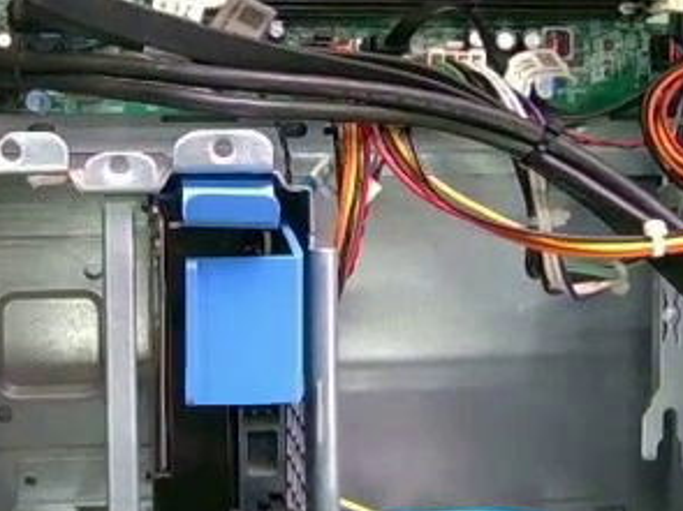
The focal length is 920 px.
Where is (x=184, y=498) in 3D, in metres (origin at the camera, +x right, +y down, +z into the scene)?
(-0.029, 0.044, 0.167)

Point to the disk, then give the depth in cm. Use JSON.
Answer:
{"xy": [239, 324], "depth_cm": 16.2}

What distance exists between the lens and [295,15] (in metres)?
0.29

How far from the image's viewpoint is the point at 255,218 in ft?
0.52

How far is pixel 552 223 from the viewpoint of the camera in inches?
10.69

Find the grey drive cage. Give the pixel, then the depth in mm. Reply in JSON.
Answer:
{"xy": [15, 324], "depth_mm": 304}

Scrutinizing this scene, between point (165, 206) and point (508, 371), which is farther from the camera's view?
point (508, 371)

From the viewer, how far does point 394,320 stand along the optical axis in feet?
1.10

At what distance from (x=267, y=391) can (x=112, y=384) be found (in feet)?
0.09

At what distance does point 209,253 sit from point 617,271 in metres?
0.18

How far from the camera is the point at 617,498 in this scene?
14.06 inches

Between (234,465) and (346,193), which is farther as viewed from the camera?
(346,193)

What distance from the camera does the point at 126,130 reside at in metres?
0.30

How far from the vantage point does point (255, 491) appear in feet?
0.56

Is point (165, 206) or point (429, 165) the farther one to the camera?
point (429, 165)

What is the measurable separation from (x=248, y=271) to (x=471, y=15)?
172 mm

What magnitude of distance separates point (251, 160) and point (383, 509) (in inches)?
8.30

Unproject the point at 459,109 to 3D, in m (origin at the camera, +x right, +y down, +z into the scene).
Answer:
(0.031, -0.039, 0.249)

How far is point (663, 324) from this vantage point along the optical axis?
11.39 inches
